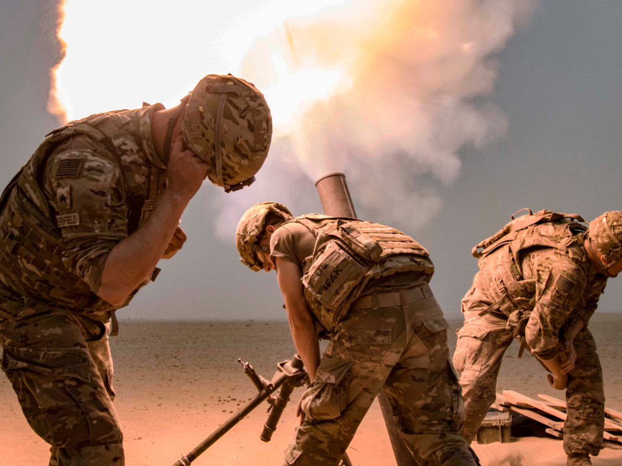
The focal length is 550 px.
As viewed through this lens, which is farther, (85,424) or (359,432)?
(359,432)

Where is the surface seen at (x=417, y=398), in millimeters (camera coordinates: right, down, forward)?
(498, 779, 2581)

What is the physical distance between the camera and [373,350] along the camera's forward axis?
257 cm

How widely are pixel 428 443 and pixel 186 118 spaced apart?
1.78 meters

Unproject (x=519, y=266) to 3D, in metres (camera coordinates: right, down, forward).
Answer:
(1.73, 0.27, 4.52)

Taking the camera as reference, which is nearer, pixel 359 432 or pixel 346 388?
pixel 346 388

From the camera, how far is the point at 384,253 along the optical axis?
2.69 meters

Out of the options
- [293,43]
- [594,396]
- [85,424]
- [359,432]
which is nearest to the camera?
[85,424]

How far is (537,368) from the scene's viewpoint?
12.3m

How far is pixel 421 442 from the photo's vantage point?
8.36 ft

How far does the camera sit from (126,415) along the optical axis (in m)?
6.52

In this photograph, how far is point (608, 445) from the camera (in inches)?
198

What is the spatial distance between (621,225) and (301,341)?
2.78 m

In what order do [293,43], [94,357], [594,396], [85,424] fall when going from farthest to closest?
[293,43], [594,396], [94,357], [85,424]

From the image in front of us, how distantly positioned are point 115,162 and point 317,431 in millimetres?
1522

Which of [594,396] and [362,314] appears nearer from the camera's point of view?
[362,314]

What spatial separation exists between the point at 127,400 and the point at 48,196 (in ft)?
20.7

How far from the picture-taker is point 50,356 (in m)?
1.84

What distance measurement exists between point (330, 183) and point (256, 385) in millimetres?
1565

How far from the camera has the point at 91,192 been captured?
177 cm

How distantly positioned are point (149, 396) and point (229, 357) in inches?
262

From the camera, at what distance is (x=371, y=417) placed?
6.58m

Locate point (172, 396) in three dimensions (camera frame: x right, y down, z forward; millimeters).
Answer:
(-1970, 2328, 7879)
